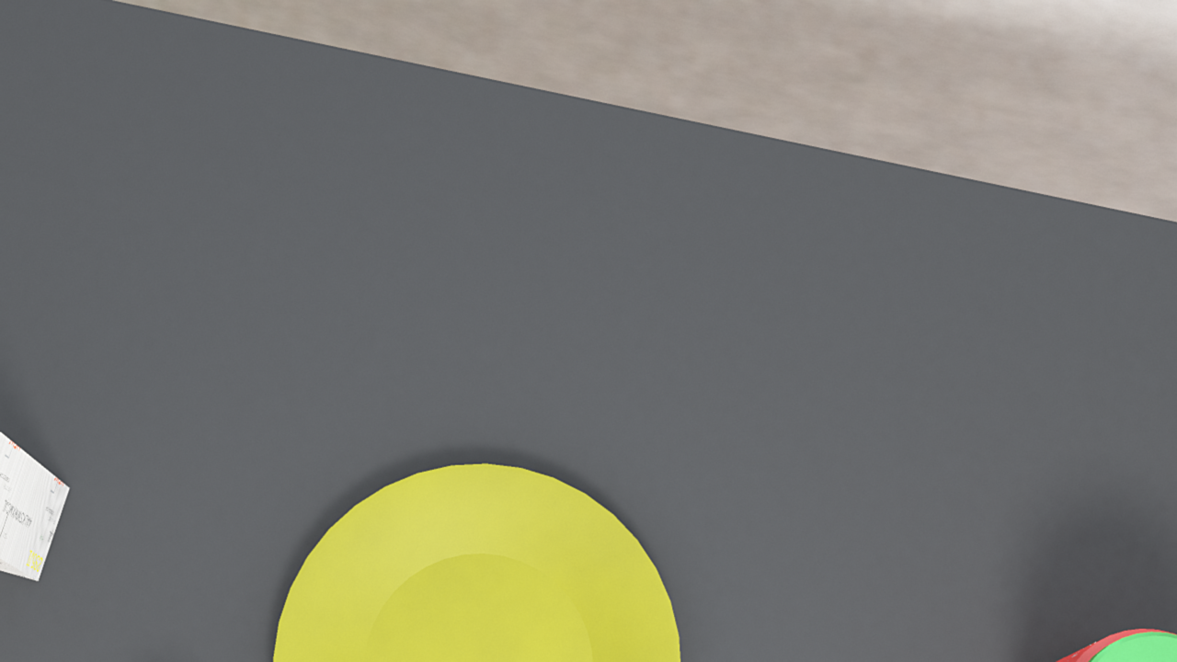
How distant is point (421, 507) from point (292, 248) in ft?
0.52

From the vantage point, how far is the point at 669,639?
3.732 feet

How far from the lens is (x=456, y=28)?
178.7cm

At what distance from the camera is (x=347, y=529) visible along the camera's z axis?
3.774 ft

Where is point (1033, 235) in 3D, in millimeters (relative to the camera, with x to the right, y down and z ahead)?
(235, -50, 1209)

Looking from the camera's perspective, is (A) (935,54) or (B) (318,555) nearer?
(B) (318,555)

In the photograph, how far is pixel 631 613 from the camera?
3.761ft

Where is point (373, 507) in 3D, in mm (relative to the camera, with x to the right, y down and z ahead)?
(-108, 89, 1153)

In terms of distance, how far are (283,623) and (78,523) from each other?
0.12 metres

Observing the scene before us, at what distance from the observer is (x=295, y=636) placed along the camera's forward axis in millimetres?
1138

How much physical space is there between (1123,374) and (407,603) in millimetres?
389

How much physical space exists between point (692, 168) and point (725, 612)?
0.776ft

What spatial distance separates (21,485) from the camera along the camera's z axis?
1086 millimetres

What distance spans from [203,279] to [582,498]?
0.23m

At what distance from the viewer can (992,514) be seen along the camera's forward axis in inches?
46.18

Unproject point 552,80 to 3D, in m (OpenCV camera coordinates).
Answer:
(-0.029, -0.203, 1.853)

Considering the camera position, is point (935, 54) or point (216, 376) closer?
point (216, 376)

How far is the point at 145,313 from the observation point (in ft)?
3.92

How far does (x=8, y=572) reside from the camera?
3.803ft

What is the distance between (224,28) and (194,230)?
4.48 inches
